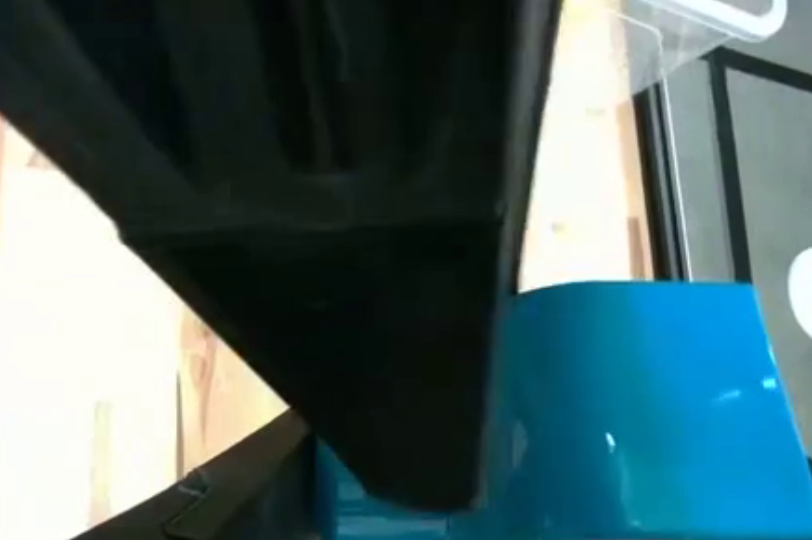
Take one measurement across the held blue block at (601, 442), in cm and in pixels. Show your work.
Physical size ≈ 6.4 cm
Opposite edges: (322, 529), (783, 386)
Size in the image = √((783 − 322)² + (529 − 386)²) = 483 px
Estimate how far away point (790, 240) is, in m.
1.87
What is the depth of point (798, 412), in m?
1.76
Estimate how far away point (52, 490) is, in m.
0.31
